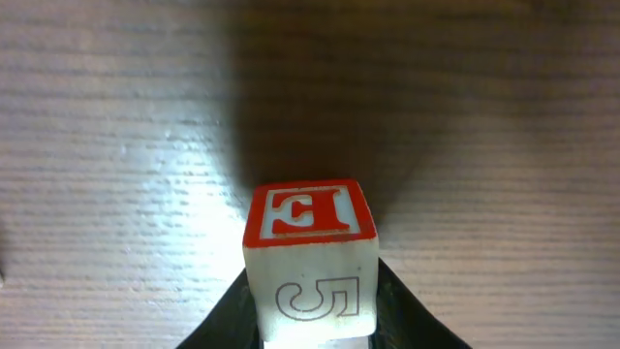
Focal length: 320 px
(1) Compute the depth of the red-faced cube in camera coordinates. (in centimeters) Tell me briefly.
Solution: The scene depth at the red-faced cube is 7.8 cm.
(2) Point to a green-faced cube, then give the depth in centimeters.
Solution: I can't spot any green-faced cube.
